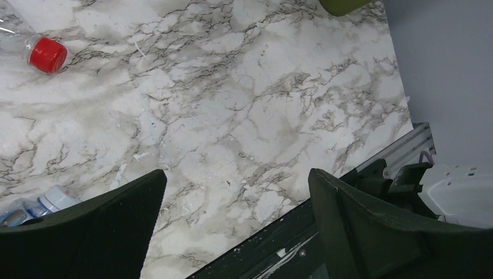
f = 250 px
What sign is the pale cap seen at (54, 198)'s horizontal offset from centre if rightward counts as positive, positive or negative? negative
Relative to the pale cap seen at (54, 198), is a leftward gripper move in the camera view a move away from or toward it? toward
